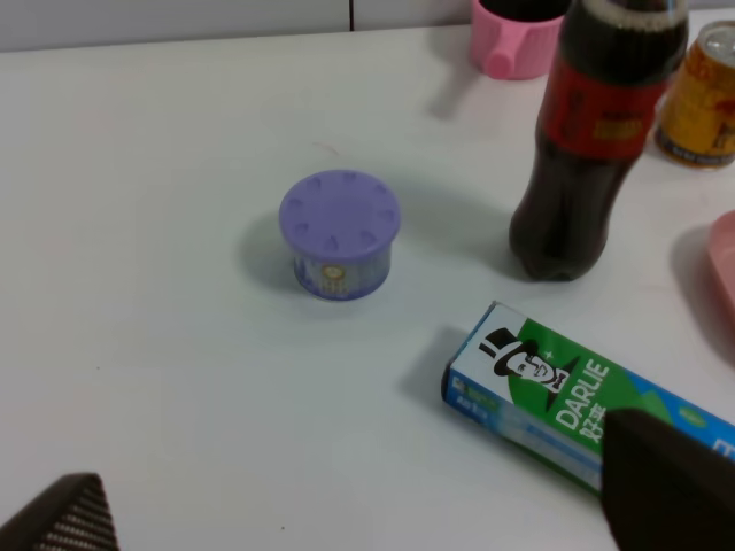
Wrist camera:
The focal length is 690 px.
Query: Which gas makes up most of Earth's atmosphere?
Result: Nitrogen
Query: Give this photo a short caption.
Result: Household items on a white table
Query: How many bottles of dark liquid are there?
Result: There is one bottle of dark liquid.
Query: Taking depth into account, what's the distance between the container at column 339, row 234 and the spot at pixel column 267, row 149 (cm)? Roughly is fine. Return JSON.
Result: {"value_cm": 16}
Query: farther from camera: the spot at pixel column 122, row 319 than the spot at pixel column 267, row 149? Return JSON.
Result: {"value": false}
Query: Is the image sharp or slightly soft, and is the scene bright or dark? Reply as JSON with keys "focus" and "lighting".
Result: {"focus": "slightly soft", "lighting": "bright"}
